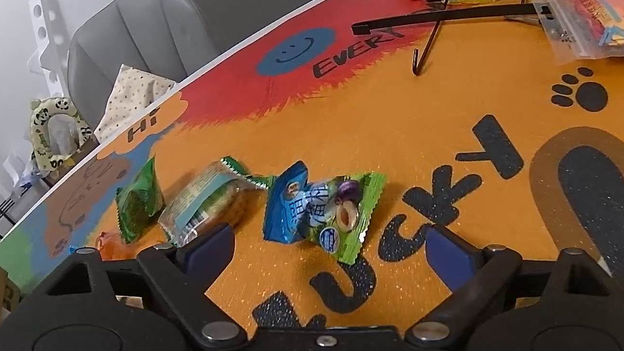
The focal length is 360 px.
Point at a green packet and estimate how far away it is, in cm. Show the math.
Pixel: (328, 213)
Edges: (269, 190), (369, 220)
Apparent span = sqrt((369 - 269)^2 + (220 - 190)^2) = 104 px
Real span ≈ 5.5 cm
Depth = focal length * real span / apparent span = 360 * 5.5 / 104 = 19.0 cm
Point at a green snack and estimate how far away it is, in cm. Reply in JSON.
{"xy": [139, 202], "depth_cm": 24.8}
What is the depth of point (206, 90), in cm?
41.5
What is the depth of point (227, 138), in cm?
30.9
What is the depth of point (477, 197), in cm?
17.0
